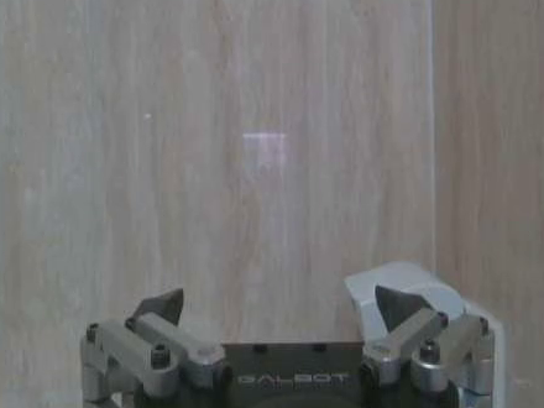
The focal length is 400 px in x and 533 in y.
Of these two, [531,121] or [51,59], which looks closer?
[531,121]

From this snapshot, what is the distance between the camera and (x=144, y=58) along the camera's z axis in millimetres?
522

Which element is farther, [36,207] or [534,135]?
[36,207]

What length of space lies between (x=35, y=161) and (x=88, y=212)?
8.6 cm

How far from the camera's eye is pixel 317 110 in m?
0.528

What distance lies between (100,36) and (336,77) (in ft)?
1.037

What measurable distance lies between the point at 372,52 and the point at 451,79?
0.106 meters

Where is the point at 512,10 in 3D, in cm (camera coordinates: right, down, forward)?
(24.5, -14.8, 40.4)

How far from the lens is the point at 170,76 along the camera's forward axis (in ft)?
1.717

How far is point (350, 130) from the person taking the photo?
0.528m

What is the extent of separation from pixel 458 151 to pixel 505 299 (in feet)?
0.498

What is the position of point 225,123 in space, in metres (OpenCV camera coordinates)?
(-0.061, -0.081, 0.525)

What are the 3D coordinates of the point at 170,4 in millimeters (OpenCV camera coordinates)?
(-136, -200, 524)

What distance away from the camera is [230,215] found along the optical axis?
52.3 cm

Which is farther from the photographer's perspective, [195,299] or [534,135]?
[195,299]

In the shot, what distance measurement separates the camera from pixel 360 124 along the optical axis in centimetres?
52.9

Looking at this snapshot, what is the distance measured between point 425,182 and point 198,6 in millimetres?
348

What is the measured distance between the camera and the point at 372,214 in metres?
0.525

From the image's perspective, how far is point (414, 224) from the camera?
0.525 metres

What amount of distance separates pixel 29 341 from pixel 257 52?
407mm

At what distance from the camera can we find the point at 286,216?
52.4cm
